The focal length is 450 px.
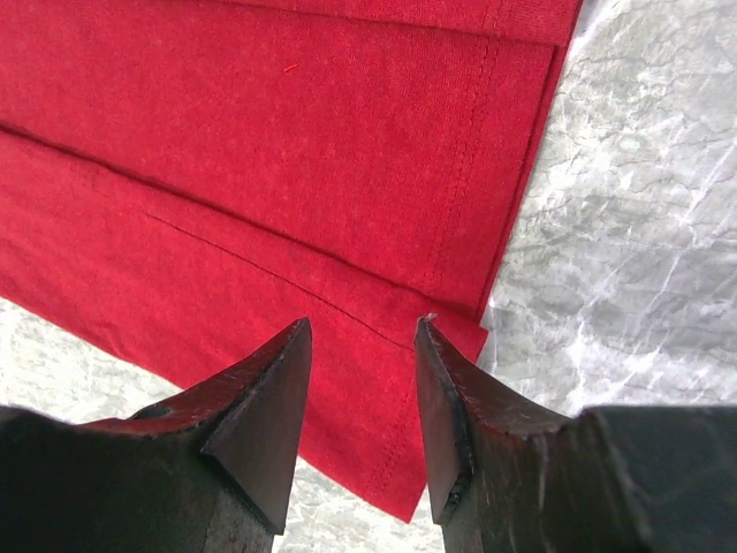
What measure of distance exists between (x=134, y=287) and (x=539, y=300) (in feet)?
0.691

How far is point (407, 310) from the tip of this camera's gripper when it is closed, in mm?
46

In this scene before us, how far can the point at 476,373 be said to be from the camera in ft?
0.320

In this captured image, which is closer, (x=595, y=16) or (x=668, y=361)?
(x=595, y=16)

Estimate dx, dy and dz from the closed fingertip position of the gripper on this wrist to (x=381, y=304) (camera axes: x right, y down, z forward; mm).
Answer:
(7, -5, 47)

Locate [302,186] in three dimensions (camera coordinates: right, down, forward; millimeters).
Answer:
(-32, -37, 192)

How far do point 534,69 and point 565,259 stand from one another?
0.066 meters

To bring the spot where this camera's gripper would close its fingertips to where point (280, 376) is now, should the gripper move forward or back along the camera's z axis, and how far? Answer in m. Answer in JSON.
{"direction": "back", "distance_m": 0.044}

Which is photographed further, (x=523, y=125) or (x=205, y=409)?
(x=523, y=125)

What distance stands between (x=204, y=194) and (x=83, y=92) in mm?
75

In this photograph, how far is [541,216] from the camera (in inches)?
6.39

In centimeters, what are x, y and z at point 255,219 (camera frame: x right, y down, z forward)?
(-5.6, -2.5, 20.8)

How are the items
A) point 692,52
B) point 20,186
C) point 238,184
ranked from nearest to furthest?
1. point 692,52
2. point 238,184
3. point 20,186

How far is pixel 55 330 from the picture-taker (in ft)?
0.983

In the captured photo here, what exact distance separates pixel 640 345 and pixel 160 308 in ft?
0.760

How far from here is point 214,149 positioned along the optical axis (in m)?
0.200

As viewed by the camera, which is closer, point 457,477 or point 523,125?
point 457,477

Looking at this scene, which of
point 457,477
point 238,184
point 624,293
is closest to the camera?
point 457,477

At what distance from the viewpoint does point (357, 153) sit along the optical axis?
0.582 feet

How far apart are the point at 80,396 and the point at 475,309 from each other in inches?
11.67

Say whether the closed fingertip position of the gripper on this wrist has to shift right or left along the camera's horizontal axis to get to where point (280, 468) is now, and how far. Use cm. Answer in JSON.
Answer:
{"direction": "left", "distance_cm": 1.8}

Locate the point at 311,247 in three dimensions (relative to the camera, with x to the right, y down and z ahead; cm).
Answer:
(-3.0, -1.2, 20.3)

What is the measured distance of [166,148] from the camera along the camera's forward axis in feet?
0.684

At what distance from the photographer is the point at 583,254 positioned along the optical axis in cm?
16.2

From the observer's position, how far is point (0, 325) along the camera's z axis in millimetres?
322

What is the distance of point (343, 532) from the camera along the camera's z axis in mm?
272

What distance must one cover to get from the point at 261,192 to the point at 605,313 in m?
0.149
